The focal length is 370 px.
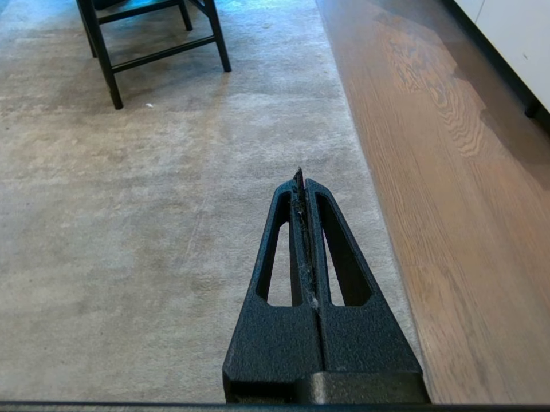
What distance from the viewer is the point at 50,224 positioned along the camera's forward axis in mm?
935

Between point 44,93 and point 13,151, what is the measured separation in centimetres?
29.1

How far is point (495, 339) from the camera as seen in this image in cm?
73.1

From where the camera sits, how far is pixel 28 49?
148.3 cm

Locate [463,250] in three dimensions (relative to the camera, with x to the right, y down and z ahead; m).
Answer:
(0.432, 0.103, 0.857)

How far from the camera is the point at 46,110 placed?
1228 mm

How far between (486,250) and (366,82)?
687 millimetres

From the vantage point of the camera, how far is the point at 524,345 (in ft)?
2.366

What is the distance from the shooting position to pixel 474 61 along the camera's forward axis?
1333mm

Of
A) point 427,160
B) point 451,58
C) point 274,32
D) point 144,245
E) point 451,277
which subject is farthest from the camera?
point 274,32

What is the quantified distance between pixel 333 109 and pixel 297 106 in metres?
0.114

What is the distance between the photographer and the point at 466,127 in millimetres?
1115

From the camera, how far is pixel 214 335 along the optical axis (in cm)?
75.0

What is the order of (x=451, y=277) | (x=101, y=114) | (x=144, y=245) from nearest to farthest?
(x=451, y=277) → (x=144, y=245) → (x=101, y=114)

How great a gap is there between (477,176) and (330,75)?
596 millimetres

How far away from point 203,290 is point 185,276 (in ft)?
0.187

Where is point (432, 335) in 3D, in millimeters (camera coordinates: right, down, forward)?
(313, 260, 740)

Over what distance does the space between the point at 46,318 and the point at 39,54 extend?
1.163m

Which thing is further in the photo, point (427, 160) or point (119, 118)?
point (119, 118)

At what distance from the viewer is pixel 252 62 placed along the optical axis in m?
1.368

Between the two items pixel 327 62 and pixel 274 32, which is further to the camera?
pixel 274 32

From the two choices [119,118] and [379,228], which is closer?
[379,228]

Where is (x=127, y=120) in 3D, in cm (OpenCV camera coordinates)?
(-47.3, -27.3, 118.1)
